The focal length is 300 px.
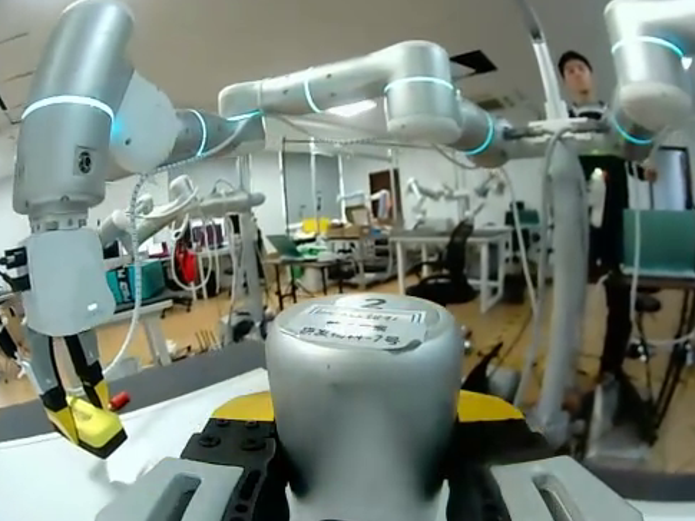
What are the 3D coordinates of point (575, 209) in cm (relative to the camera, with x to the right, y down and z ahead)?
(61.4, -14.2, 64.7)

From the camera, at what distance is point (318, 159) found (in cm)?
504.7

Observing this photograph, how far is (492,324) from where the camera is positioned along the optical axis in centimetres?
240.7

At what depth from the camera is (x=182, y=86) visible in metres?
2.54

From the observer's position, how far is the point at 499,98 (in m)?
3.33

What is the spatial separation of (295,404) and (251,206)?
6.499 ft

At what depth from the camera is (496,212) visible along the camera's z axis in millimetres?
4064

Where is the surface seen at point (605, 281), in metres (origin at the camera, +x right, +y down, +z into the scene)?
(0.917, 0.074, 0.795)

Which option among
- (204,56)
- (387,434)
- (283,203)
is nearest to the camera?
(387,434)

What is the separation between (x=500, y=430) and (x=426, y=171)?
4968mm

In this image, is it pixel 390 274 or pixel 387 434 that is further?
pixel 390 274

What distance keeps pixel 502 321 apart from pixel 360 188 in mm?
3818

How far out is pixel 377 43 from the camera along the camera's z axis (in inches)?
89.86

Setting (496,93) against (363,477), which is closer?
(363,477)

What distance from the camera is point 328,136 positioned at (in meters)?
4.54

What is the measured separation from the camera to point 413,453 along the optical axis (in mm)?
62

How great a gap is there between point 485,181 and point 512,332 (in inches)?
65.74
